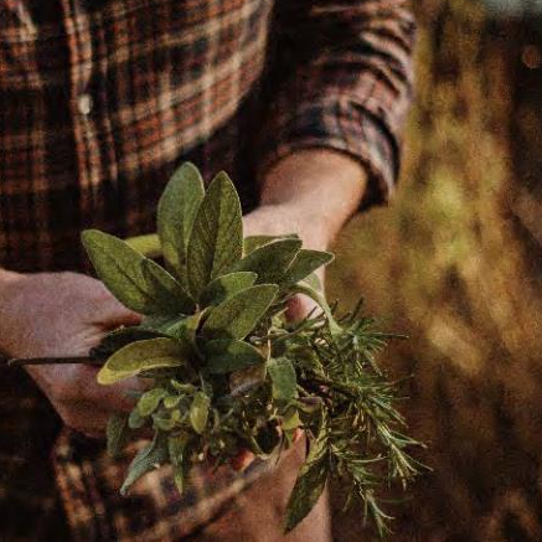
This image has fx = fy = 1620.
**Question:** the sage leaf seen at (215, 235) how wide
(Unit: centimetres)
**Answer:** Around 3.9 cm across.

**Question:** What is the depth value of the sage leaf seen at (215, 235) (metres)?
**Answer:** The camera is 1.189 m from the sage leaf seen at (215, 235).

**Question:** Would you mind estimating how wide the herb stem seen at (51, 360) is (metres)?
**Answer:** 0.005 m or so.

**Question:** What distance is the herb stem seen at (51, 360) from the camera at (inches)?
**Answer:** Looks like 48.3 in.

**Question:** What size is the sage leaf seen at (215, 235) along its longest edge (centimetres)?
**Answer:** Estimated 8.9 cm.

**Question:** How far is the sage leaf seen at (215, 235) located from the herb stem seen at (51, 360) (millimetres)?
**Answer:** Around 161 mm.

